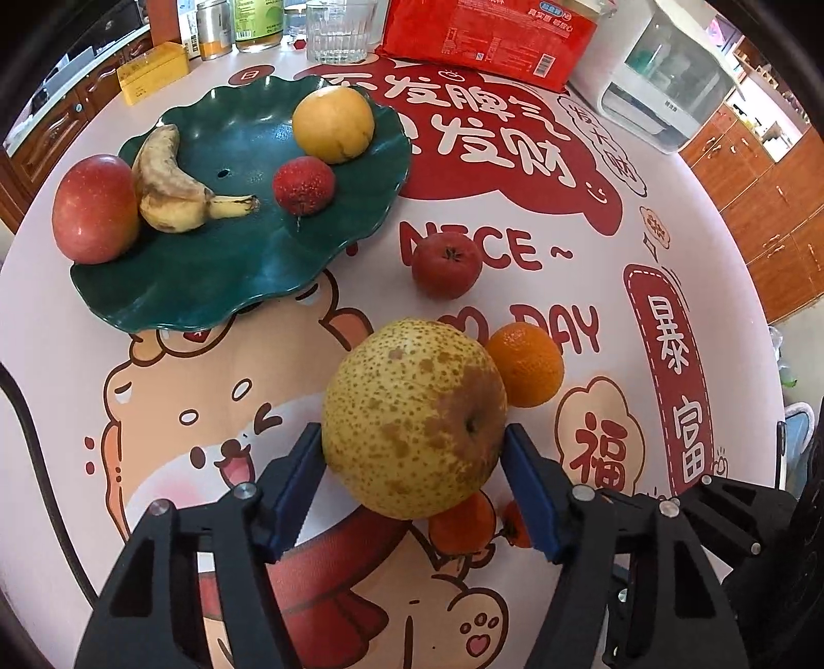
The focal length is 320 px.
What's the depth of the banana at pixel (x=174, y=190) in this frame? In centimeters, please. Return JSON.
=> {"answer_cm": 11.8}
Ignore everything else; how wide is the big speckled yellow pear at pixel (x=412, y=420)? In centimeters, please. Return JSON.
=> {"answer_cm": 6.5}
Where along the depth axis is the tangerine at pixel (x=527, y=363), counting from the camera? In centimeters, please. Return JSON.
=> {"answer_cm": 12.6}
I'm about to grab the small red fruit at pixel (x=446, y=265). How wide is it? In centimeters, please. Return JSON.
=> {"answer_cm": 3.5}
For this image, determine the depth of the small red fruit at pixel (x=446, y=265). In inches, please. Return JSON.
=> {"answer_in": 5.6}
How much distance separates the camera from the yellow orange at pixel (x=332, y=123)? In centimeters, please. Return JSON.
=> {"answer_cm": 14.4}
